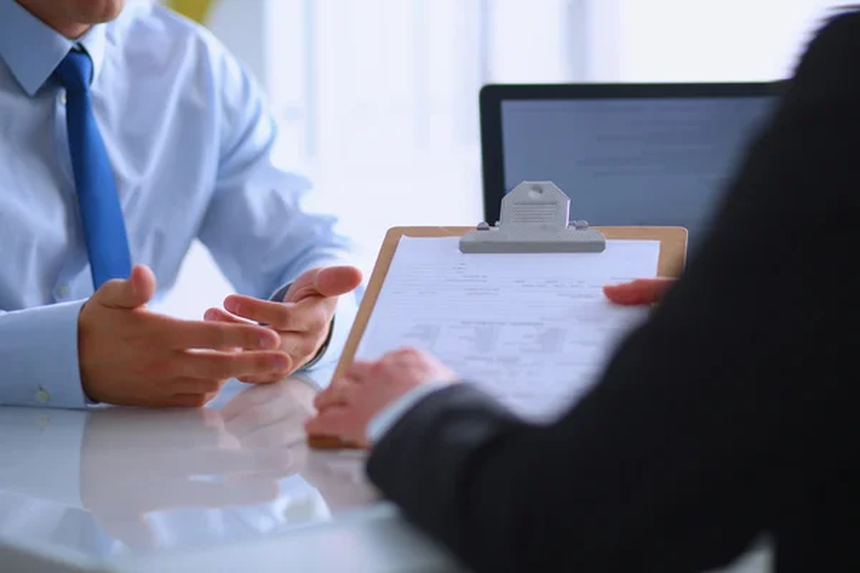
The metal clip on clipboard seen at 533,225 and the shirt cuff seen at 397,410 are 0.4 m apart.
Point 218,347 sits 1.3 m from the camera.
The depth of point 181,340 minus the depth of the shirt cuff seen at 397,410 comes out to 0.3 m.
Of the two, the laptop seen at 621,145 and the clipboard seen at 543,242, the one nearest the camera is the clipboard.
